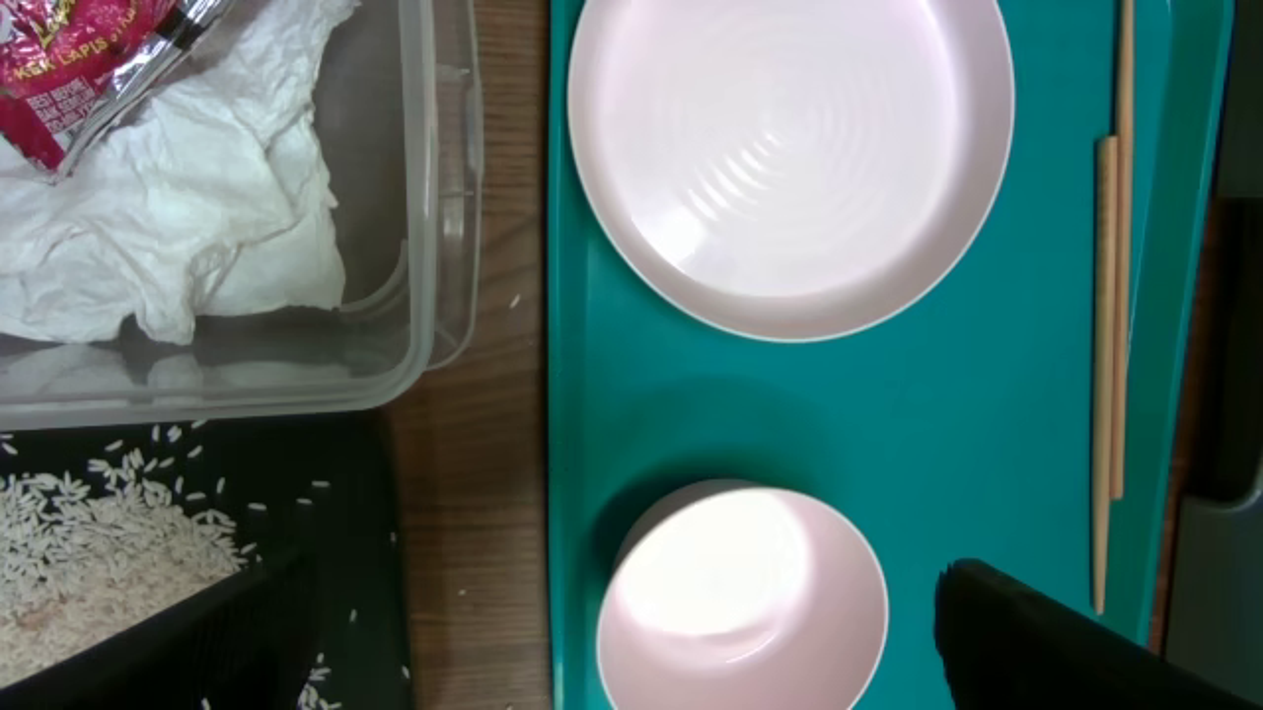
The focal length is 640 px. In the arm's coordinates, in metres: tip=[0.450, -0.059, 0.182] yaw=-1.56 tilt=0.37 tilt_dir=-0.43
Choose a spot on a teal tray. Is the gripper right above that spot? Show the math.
Teal tray: pixel (914, 421)
Going straight down, the gripper lands at: (560, 386)
Offset right in the image ≈ 0.169 m
Offset up in the image ≈ -0.020 m
Image right, in the arm's axes = (cos(yaw), sin(yaw)) = (cos(-1.56), sin(-1.56)) = (0.011, -1.000)
Image up, in the arm's axes = (-sin(yaw), cos(yaw)) = (1.000, 0.011)
Move = offset right · image right + offset up · image up = 0.169 · (0.011, -1.000) + (-0.020) · (1.000, 0.011) = (-0.018, -0.169) m
New position = tip + move = (0.450, -0.059) + (-0.018, -0.169) = (0.432, -0.228) m
Distance to move = √((-0.018)² + (-0.169)²) = 0.170 m
Lined up (within 0.02 m)? 0.170 ≥ 0.02, so no
